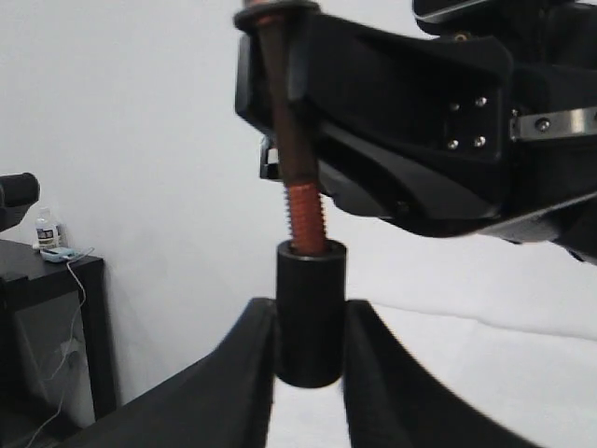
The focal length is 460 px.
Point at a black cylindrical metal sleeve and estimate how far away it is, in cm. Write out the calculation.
Location: (312, 282)
Opposite edges: (308, 387), (311, 257)
Span in pixels = √((311 − 308)² + (387 − 257)²) = 130 px
Physical span ≈ 3.1 cm
Depth = focal length × physical span ÷ span in pixels = 460 × 3.1 ÷ 130 = 11.0 cm
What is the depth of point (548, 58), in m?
0.176
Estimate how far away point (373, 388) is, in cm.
7.9
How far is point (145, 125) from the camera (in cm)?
110.3
